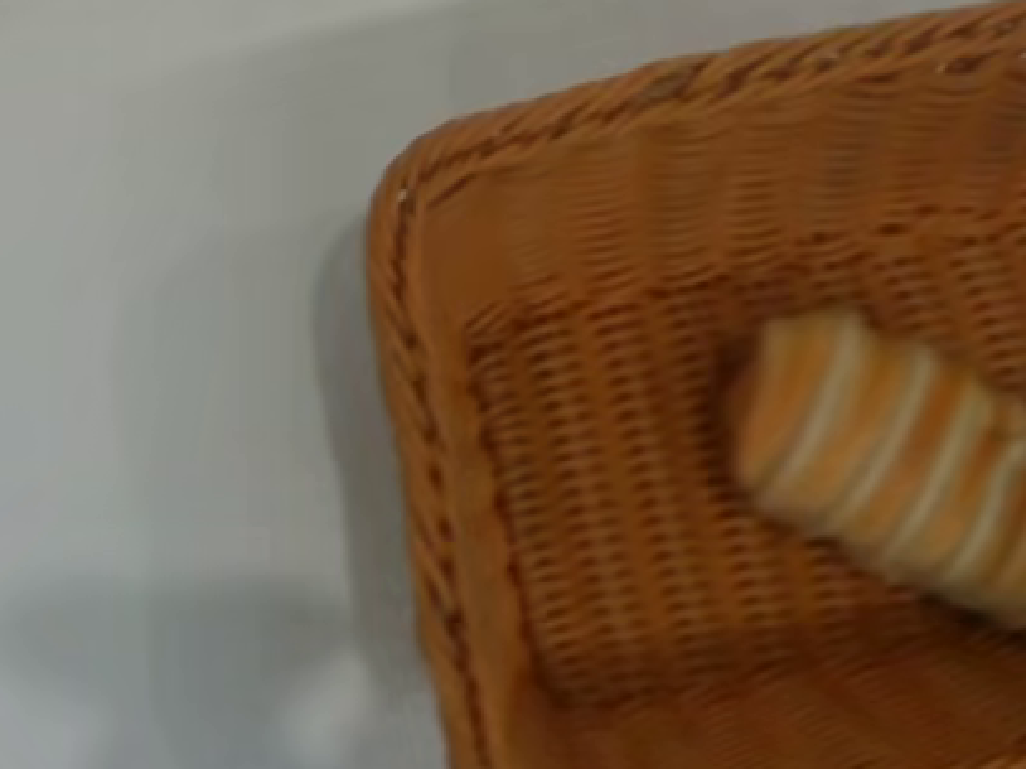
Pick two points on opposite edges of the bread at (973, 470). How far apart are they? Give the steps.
True span ≈ 6.2 cm
Edges: (915, 587), (1012, 396)
Span in pixels = sqrt((1012 - 915)^2 + (587 - 396)^2) = 214 px
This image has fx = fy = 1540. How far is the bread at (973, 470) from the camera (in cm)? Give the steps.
Depth = focal length * true span / span in pixels = 1540 * 6.2 / 214 = 44.6 cm
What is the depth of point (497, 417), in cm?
48.5
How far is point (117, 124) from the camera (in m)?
0.49
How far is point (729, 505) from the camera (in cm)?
49.0
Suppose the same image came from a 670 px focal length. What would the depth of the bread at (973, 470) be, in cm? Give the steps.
Depth = focal length * true span / span in pixels = 670 * 6.2 / 214 = 19.4 cm
